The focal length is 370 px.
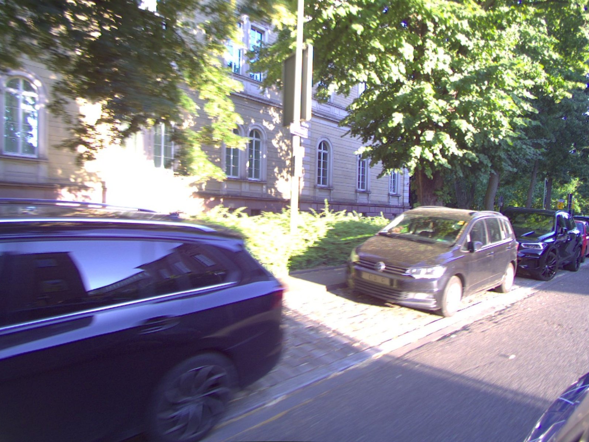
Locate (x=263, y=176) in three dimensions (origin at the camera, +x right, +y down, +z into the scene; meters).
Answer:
(-2.02, -2.81, 23.90)

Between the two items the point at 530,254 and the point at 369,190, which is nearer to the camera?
the point at 530,254

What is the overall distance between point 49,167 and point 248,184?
1090 centimetres

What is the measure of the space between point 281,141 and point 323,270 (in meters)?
18.3

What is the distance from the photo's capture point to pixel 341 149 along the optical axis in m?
28.8

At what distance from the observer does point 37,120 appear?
15.1 m

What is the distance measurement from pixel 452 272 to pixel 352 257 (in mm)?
1605

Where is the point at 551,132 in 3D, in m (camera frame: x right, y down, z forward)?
(13.18, -4.39, 19.43)

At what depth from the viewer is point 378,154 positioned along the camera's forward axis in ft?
44.6

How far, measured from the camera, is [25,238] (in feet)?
5.69

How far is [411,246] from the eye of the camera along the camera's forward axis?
5.97 meters

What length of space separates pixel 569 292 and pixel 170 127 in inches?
349

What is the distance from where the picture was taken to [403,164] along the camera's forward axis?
12764mm

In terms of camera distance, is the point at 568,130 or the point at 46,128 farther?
the point at 568,130

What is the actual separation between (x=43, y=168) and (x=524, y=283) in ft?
57.8

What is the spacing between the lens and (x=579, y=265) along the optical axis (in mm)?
11539

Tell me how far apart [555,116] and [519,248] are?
16182 mm

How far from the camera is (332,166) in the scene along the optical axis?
28057 millimetres

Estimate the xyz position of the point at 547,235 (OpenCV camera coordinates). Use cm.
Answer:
(632, 35, 950)

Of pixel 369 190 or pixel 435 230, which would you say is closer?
pixel 435 230

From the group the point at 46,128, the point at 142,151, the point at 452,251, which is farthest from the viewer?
the point at 142,151

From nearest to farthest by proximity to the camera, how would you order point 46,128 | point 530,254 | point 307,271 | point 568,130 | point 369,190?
point 307,271, point 530,254, point 46,128, point 568,130, point 369,190

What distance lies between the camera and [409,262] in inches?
222
